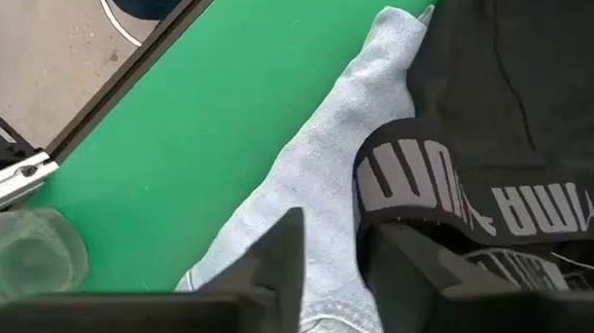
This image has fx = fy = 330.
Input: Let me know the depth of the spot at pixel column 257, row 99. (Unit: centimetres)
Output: approximately 27.6cm
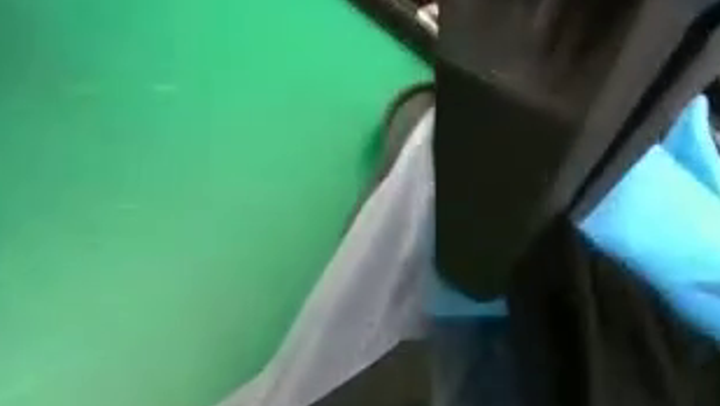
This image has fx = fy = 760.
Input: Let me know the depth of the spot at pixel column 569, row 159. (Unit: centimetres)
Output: approximately 10.4cm
